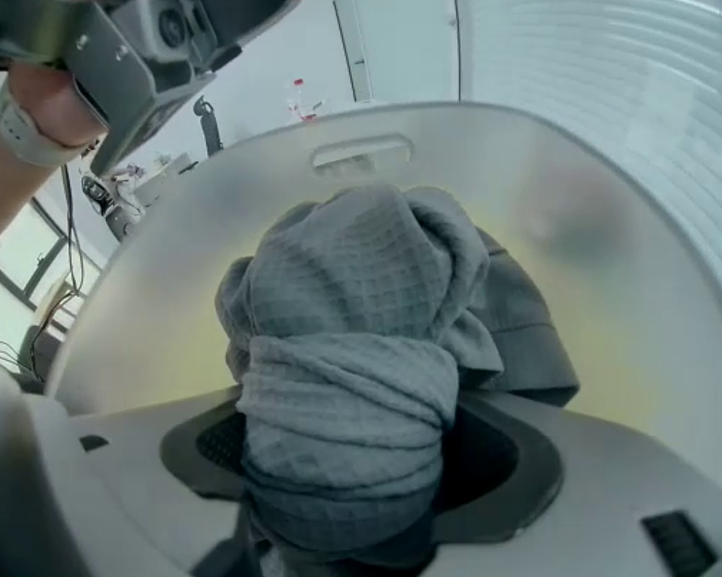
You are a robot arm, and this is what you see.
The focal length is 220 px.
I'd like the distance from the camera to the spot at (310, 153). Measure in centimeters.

About 16.1 cm.

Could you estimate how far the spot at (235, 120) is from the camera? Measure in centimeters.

About 175.4 cm.

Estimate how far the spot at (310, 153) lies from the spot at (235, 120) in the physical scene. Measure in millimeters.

About 2671 mm.

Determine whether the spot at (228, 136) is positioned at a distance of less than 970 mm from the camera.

No.

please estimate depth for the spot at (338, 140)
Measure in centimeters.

About 15.2 cm.

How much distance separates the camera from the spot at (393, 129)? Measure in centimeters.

About 14.4 cm.

